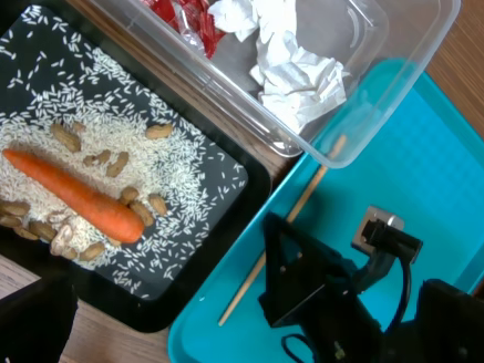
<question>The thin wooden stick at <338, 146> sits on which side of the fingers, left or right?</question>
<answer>right</answer>
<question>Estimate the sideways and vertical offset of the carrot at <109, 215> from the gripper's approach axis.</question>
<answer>left: 11.8 centimeters, then down: 10.2 centimeters</answer>
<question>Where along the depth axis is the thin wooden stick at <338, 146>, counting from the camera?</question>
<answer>31.1 centimeters</answer>
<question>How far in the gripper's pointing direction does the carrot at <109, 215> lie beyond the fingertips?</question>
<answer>18.5 centimeters</answer>
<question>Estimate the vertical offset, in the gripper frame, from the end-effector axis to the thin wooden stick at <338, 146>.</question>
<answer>down: 5.1 centimeters</answer>
